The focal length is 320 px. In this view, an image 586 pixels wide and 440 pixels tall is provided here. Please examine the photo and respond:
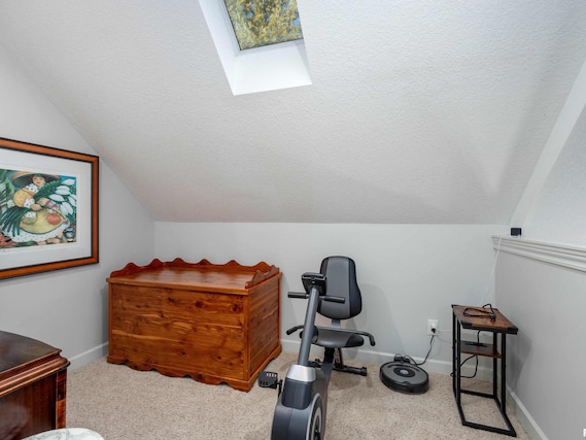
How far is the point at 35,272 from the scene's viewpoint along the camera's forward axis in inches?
89.4

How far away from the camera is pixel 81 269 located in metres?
2.65

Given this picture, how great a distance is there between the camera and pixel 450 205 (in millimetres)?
2493

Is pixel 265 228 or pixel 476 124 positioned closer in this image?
pixel 476 124

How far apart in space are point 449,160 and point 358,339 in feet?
4.49

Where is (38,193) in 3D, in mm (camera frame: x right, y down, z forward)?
(-1818, -192, 2268)

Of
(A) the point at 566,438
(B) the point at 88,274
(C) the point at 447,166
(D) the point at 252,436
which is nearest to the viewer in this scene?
(A) the point at 566,438

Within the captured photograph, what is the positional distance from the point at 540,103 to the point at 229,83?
1767 mm

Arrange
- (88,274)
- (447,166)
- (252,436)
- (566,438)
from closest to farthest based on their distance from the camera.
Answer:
(566,438) < (252,436) < (447,166) < (88,274)

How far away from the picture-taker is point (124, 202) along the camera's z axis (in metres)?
3.06

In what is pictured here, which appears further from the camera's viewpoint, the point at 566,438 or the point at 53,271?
the point at 53,271

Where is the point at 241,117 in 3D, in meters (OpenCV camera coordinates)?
(-0.35, -0.70, 2.20)

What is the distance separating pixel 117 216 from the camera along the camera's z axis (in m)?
2.98

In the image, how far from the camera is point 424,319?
2720 mm

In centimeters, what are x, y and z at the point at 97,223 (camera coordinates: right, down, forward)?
(-167, 3, 272)

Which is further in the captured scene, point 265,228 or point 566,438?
point 265,228

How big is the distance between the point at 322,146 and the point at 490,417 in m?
2.06

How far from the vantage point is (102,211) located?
9.22 ft

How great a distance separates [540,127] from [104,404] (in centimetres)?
321

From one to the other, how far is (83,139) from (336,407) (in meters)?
2.83

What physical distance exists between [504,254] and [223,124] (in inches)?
88.5

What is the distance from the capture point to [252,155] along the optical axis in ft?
8.06

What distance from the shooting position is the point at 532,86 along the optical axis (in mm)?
1705
